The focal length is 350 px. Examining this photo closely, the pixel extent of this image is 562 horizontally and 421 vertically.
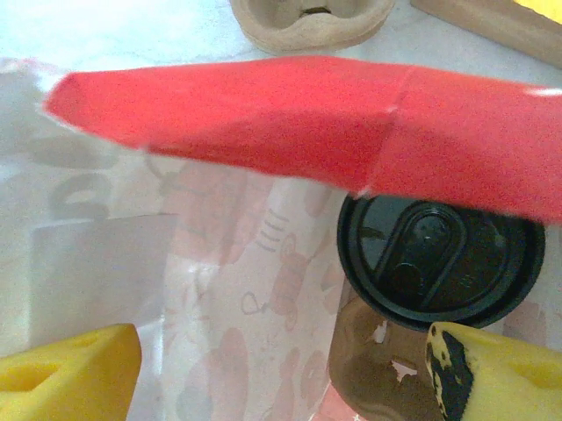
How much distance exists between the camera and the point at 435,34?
10.01 inches

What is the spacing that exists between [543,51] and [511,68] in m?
0.021

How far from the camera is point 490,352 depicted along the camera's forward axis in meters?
0.071

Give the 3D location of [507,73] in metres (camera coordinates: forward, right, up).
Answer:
(0.252, 0.170, 0.102)

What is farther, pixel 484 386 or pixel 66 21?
pixel 66 21

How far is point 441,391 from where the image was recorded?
0.284 feet

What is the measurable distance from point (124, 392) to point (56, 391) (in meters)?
0.027

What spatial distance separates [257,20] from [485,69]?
0.171 meters

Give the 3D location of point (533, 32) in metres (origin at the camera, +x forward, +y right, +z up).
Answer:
(0.215, 0.161, 0.113)

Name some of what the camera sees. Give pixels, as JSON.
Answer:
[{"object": "tilted red paper bag", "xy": [264, 115]}, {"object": "black-lidded takeout coffee", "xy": [439, 264]}]

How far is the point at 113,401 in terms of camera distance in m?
0.080

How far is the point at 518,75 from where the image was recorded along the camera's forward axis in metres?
0.252

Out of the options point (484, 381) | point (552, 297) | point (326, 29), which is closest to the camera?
point (484, 381)

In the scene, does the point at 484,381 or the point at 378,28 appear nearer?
the point at 484,381

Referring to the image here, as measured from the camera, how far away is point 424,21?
0.832ft

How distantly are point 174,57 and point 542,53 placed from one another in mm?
273

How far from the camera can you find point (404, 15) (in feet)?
0.835

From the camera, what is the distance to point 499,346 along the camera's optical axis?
74 mm
